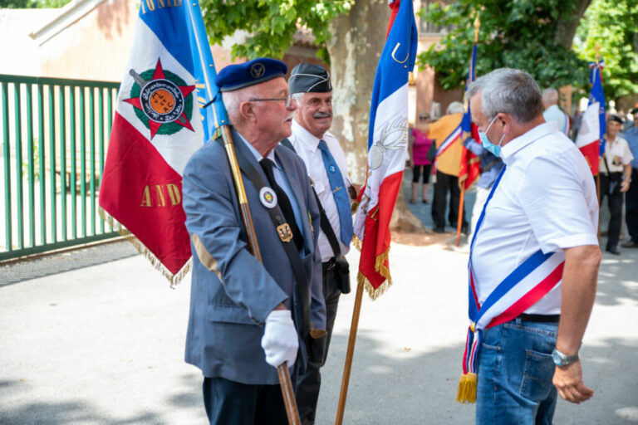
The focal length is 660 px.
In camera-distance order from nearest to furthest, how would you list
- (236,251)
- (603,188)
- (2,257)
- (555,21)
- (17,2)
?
1. (236,251)
2. (2,257)
3. (603,188)
4. (555,21)
5. (17,2)

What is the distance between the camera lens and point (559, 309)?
2572 mm

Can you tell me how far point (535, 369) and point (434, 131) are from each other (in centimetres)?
896

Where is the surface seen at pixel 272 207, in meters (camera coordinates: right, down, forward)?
(-0.18, -0.02, 2.61)

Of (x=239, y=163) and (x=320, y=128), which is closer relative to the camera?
(x=239, y=163)

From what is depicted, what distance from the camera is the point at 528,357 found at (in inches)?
100

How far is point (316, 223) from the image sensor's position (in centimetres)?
305

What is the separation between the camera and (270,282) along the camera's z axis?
2.37 metres

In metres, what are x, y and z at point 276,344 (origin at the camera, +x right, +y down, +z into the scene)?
(-0.15, 0.47, 2.35)

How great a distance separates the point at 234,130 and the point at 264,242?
48 centimetres

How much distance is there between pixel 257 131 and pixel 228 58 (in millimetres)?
12639

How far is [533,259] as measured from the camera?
2.51m

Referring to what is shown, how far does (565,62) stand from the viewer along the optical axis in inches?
510

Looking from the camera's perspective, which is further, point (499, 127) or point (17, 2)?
point (17, 2)

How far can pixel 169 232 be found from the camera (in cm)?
360

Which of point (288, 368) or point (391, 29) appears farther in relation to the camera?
point (391, 29)

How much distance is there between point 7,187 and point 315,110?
5.17 meters

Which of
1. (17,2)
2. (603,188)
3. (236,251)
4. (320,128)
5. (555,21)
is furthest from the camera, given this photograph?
(17,2)

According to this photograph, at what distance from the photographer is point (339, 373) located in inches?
195

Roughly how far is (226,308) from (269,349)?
26 cm

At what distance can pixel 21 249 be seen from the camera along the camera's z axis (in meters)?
7.80

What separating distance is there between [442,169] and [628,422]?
23.0 ft

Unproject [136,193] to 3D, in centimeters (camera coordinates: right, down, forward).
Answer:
(-101, -10, 363)
